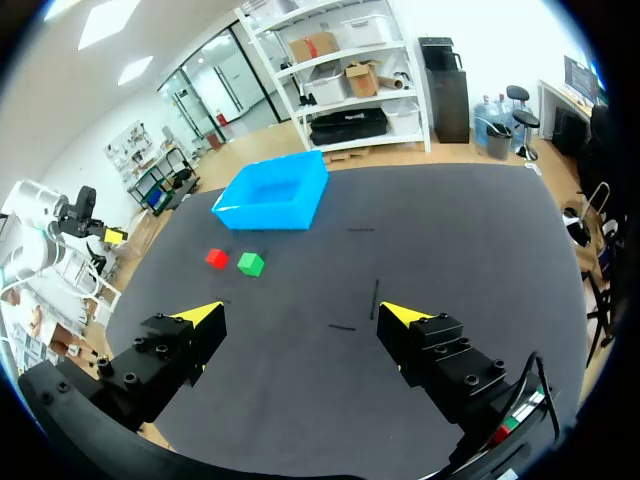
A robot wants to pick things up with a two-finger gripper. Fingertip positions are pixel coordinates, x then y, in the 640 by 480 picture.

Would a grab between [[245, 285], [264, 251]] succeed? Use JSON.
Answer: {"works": true}

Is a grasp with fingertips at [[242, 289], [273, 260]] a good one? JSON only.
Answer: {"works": false, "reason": "slips"}

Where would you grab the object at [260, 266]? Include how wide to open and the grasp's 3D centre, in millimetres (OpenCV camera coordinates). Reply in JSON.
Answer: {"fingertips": [[244, 285], [262, 251]], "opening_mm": 74, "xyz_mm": [-100, 62, 372]}

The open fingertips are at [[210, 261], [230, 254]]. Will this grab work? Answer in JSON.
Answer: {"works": true}

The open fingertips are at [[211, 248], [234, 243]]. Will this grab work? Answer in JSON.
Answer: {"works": false, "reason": "misses"}

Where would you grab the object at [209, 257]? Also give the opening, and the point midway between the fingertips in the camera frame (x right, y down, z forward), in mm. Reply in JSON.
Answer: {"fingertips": [[211, 271], [228, 250]], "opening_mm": 59, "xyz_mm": [-191, 59, 421]}

